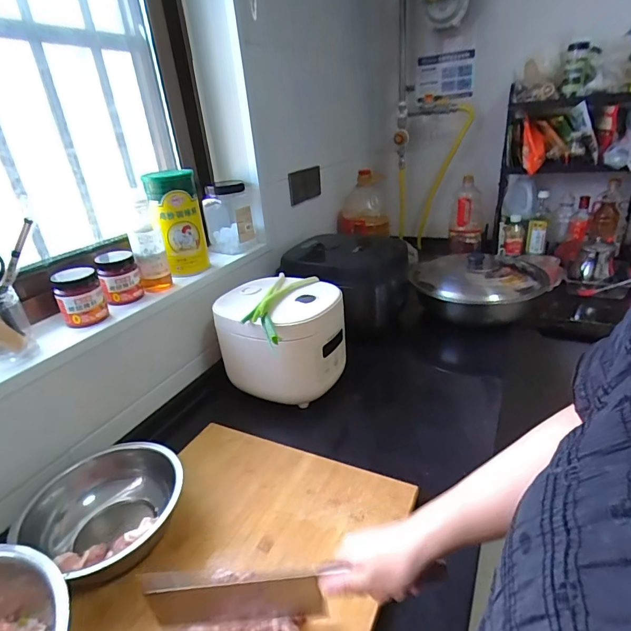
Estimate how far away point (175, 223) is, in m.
0.784
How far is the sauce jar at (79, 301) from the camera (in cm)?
67.5
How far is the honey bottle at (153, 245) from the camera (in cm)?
78.2
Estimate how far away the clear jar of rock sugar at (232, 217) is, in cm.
99.2
